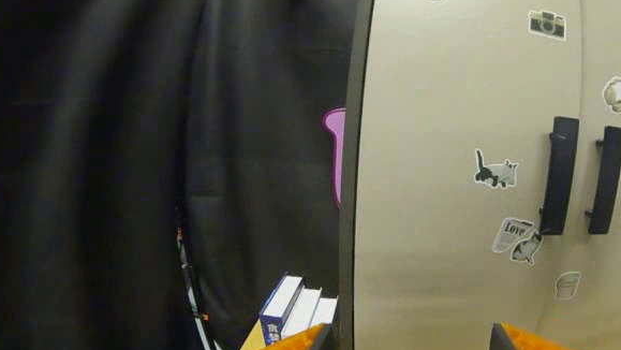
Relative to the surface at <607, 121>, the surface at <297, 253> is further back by 21 in.
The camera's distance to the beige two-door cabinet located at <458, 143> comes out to 13 in.
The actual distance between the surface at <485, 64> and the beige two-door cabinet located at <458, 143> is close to 4 in.
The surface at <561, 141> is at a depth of 11 in.
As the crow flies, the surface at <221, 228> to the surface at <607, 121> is 30 in.
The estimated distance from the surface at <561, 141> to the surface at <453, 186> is 5 in.
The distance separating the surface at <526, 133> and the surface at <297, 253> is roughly 24 in.
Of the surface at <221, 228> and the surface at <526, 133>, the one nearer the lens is the surface at <526, 133>.
